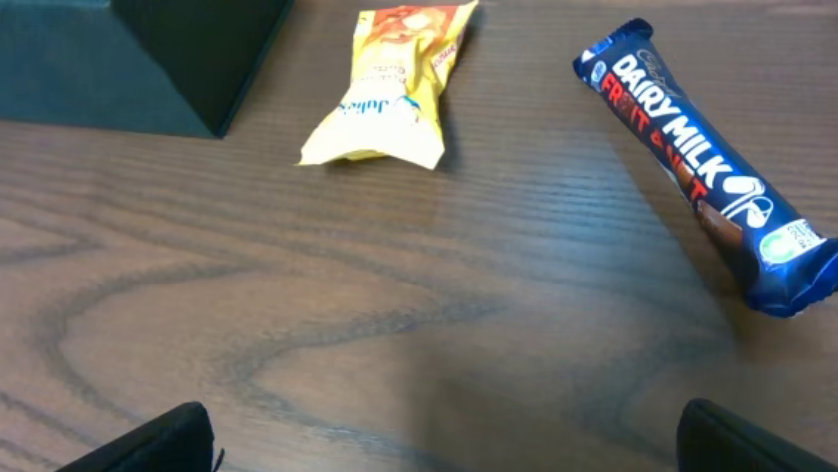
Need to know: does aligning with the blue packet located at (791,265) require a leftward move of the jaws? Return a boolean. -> False
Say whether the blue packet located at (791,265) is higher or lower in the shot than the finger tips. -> Higher
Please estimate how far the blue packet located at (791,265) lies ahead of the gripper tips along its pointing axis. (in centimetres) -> 7.1
